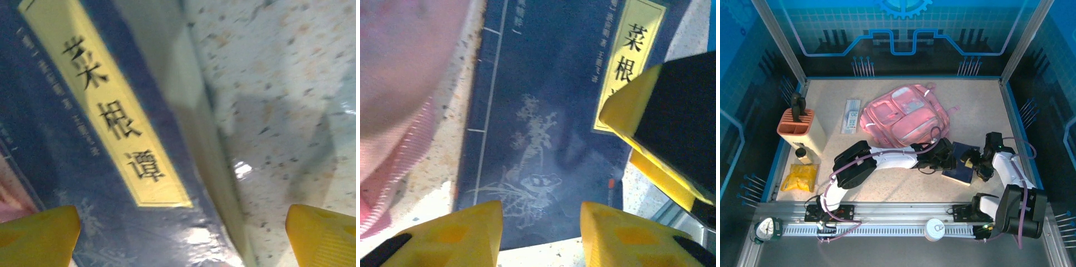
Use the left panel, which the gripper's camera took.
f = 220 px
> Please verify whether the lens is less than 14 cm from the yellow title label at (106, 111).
yes
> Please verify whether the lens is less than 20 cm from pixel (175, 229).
yes
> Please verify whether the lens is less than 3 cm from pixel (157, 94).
no
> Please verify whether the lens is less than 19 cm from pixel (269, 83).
yes
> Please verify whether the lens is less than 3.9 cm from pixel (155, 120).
no
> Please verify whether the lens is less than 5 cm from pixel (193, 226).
no
